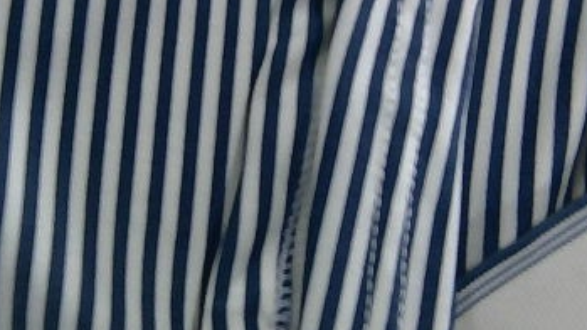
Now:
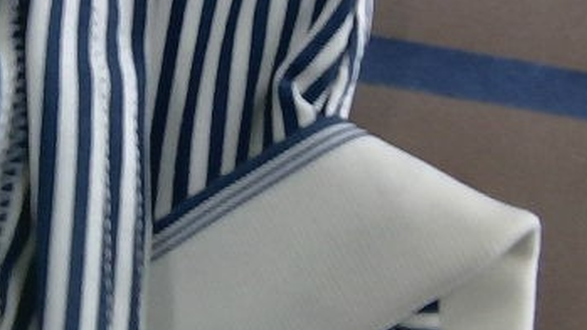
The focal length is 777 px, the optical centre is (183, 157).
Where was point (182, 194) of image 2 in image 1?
[528, 220]
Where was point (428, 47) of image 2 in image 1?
out of view
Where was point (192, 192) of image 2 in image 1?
[538, 219]
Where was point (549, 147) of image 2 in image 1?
out of view
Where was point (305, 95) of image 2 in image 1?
out of view
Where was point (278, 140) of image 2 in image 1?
out of view
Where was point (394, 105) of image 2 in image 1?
out of view
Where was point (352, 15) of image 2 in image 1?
out of view
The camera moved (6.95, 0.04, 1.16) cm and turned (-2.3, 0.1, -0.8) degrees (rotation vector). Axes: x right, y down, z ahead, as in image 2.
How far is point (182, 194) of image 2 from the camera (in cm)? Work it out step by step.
Match in image 1: (528, 220)
Lens distortion: small
With the camera's turn undone = (528, 220) rotated by (2.3, -0.1, 0.8) degrees = (525, 193)
Disparity in x = 525 − 182 = 343 px
Pixels from centre = 525 − 183 = 342 px
Depth = (focal length × move right − pixels from centre × move ahead) / disparity = (777 × 6.95 − 342 × 1.16) / 343 = (5400.15 − 396.72) / 343 = 5003.43 / 343 = 14.6 cm
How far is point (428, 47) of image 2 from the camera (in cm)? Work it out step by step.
Match in image 1: out of view, so can't triangulate
Estimated depth ≈ 15.7 cm
